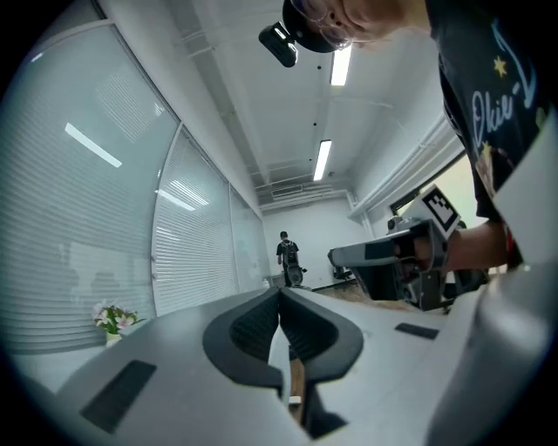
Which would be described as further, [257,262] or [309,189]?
[309,189]

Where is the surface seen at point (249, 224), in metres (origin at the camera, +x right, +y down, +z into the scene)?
(-0.574, 0.040, 2.554)

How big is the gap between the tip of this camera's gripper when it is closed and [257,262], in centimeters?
249.7

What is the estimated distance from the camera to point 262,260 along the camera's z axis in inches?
114.47

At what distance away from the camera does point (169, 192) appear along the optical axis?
2.502 feet

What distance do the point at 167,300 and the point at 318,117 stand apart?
317.5 cm

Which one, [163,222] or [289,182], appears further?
[289,182]

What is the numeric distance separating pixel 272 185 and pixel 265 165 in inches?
27.86

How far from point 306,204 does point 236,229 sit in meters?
2.603

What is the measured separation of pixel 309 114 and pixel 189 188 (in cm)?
235.2

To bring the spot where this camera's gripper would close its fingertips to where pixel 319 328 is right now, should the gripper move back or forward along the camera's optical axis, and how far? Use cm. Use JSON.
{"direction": "back", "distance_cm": 4.8}

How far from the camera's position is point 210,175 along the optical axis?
1.415 m

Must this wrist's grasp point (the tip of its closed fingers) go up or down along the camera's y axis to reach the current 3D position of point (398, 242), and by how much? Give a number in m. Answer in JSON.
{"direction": "up", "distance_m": 0.029}

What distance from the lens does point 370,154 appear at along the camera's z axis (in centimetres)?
271.0

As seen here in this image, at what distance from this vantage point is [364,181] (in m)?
3.208

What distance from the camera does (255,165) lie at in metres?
3.054

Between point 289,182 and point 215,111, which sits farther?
point 289,182

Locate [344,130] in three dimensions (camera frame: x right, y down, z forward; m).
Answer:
(1.373, -1.924, 2.241)

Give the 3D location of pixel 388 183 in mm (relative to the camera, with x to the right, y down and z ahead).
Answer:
(2286, -816, 2221)

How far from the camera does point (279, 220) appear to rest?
12.535 ft

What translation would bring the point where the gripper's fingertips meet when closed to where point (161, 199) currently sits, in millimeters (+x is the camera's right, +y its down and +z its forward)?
(-771, -205, 574)

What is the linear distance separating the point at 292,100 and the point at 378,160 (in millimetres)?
2320

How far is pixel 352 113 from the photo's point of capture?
1872 mm

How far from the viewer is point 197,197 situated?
110.0 centimetres

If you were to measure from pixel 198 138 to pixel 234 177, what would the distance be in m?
0.964

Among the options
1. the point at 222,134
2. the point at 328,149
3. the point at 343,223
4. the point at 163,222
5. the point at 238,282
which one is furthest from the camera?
the point at 343,223

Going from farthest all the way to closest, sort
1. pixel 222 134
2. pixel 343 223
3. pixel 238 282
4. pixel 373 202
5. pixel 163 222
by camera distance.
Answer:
1. pixel 343 223
2. pixel 373 202
3. pixel 222 134
4. pixel 238 282
5. pixel 163 222
